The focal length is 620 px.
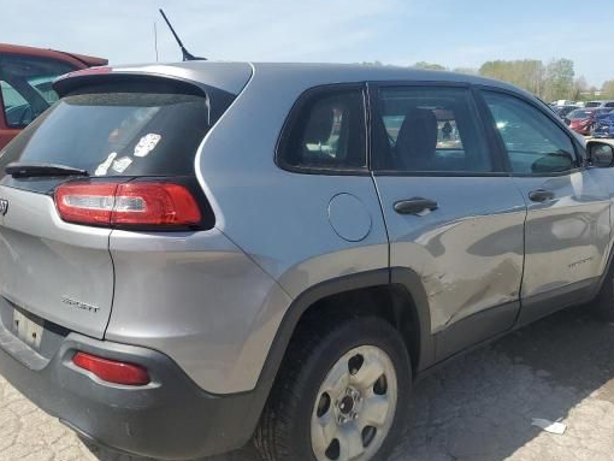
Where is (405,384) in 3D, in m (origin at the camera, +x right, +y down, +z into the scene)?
(0.43, 0.68, 2.72)

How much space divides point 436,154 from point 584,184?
54.7 inches

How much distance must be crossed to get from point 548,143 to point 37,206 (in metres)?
2.95

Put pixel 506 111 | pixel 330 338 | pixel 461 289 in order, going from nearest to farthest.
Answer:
pixel 330 338 < pixel 461 289 < pixel 506 111

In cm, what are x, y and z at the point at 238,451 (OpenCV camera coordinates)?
(-32, 103, 286)

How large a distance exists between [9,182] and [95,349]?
931 mm

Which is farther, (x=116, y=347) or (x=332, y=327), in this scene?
(x=332, y=327)

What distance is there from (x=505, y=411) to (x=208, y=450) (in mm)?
1841

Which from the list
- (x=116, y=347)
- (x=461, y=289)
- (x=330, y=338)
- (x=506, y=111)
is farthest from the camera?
(x=506, y=111)

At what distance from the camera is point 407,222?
2.60 metres

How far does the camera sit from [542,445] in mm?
2955

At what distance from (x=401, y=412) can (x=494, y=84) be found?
1904 mm

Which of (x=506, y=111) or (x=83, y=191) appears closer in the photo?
(x=83, y=191)

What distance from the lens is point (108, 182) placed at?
6.70 ft

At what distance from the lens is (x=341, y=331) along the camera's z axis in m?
2.37

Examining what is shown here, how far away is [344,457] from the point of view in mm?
2512

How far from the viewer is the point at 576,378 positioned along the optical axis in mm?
3714

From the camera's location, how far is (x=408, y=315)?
110 inches

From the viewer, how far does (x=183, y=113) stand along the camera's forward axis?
7.27 ft

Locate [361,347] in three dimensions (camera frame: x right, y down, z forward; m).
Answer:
(0.22, 0.47, 2.48)

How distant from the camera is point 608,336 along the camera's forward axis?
439 cm

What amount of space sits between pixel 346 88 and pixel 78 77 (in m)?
1.16
